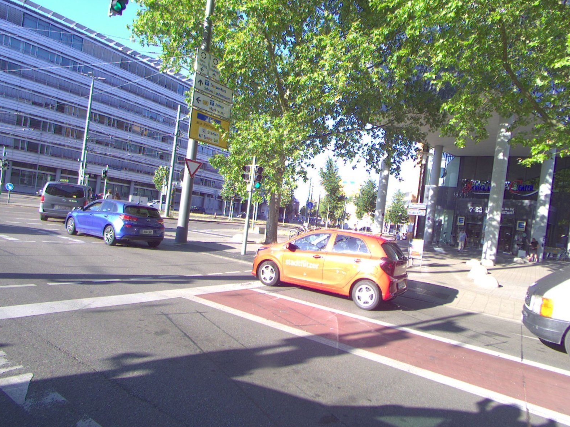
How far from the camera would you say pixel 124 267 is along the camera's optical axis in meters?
8.43

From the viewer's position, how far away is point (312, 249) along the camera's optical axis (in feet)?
26.3

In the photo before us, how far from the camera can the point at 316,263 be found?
7616mm

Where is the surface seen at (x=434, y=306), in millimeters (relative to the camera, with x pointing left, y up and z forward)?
(-3512, -2094, 8189)

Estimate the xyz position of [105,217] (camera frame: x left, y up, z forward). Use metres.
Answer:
(5.94, -0.13, 12.03)

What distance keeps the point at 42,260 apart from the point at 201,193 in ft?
242

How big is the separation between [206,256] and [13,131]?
53.7 metres

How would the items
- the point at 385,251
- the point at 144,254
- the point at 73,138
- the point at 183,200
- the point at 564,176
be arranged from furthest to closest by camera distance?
the point at 183,200, the point at 73,138, the point at 564,176, the point at 144,254, the point at 385,251

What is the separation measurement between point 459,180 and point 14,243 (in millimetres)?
38319

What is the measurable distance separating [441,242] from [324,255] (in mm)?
32703

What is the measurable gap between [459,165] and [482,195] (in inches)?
176

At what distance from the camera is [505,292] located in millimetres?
10864

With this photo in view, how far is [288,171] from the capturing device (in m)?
16.6

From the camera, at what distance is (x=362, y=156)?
57.8 feet

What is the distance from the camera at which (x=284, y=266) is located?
8086 millimetres

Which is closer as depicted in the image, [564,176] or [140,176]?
[564,176]

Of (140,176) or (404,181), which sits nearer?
(404,181)

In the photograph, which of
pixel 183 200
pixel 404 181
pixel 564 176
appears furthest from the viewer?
pixel 183 200

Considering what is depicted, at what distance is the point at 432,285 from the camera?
10.4m

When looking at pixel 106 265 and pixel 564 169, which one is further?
pixel 564 169

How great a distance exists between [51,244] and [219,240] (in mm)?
8030

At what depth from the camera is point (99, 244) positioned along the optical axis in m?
11.8

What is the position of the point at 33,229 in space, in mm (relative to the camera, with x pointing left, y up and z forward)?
(9374, -572, 13622)
